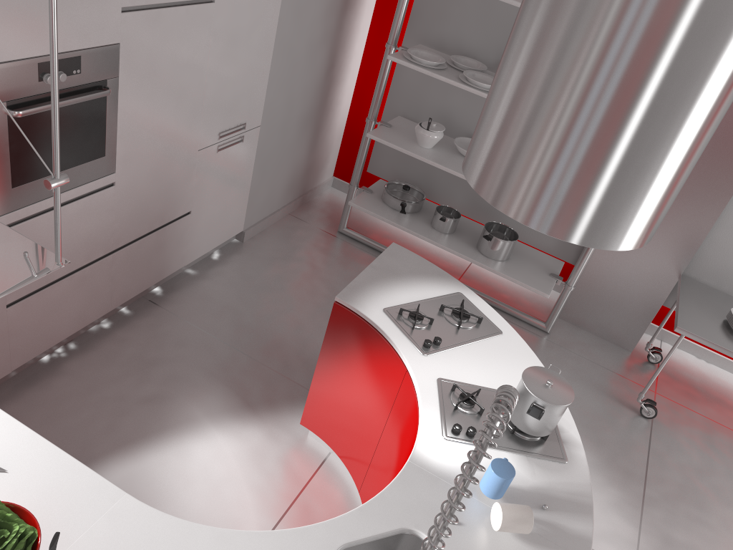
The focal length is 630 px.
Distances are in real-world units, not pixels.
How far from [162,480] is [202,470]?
176mm

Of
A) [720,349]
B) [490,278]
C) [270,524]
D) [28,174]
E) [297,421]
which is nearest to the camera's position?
[28,174]

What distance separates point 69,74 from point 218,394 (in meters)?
1.63

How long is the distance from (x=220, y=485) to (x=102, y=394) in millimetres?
753

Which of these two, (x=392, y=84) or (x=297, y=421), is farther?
(x=392, y=84)

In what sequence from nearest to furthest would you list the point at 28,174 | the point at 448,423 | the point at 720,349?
the point at 448,423
the point at 28,174
the point at 720,349

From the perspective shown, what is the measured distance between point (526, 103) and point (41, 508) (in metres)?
1.64

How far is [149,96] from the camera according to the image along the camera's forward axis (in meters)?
2.89

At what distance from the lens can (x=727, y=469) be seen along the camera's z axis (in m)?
3.72

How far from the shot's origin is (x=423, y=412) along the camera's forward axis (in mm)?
2213

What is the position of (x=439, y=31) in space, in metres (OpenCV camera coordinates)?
(0.49, -1.61, 4.20)

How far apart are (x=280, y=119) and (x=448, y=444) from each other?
267 cm

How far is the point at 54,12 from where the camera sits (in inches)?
38.0

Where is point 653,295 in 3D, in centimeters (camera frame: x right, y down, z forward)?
(192, 14, 424)

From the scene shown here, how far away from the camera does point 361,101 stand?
4981 millimetres

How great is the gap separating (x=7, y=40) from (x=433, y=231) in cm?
279

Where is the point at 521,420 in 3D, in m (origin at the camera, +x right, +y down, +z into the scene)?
(0.53, 0.50, 2.19)

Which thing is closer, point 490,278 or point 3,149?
point 3,149

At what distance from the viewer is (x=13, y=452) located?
1.70 meters

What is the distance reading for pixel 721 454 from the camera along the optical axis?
382 centimetres

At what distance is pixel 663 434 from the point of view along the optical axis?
384cm

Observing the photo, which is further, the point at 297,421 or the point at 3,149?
the point at 297,421

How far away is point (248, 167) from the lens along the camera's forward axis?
400cm
